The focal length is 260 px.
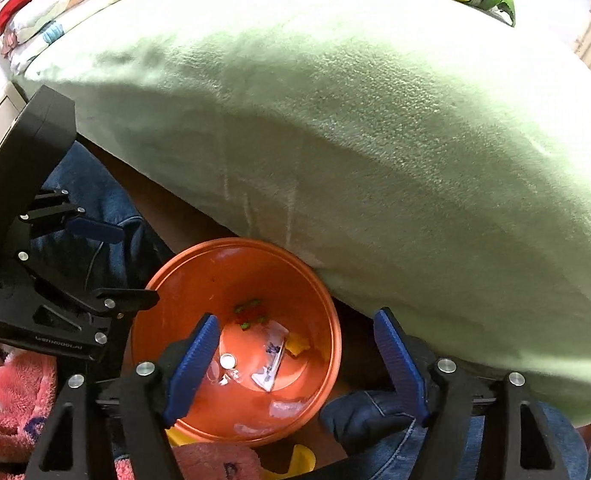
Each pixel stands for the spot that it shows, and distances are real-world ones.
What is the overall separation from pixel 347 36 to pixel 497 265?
13.4 centimetres

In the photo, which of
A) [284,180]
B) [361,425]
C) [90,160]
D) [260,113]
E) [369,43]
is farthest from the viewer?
[361,425]

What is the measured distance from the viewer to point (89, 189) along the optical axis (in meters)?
0.213

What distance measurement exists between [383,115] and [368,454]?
0.248 meters

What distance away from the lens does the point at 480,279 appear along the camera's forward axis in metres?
0.126

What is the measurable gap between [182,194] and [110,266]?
140mm

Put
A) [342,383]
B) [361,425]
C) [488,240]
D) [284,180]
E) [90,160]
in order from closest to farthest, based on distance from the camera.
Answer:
[488,240], [284,180], [90,160], [361,425], [342,383]

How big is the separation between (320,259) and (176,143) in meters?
0.172

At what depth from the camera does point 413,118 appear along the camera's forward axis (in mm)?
90

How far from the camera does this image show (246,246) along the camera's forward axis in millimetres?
296

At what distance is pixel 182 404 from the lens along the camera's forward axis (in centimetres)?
6.8

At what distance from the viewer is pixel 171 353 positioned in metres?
0.080

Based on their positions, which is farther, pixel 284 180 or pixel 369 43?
pixel 284 180

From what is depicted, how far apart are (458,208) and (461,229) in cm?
1.4

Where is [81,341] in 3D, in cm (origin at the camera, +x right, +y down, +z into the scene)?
(-11.0, 5.0, 9.3)

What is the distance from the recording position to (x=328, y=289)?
0.966 ft

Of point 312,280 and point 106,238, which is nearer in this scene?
point 106,238

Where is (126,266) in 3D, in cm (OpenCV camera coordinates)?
(-19.5, 2.9, 25.7)

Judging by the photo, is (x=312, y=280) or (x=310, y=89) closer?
(x=310, y=89)

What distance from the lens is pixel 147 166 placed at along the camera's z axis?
1.057 ft

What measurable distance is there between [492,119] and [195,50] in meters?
0.156

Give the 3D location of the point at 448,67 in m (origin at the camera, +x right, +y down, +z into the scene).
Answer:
(0.060, -0.069, 0.074)

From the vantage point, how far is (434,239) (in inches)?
5.09
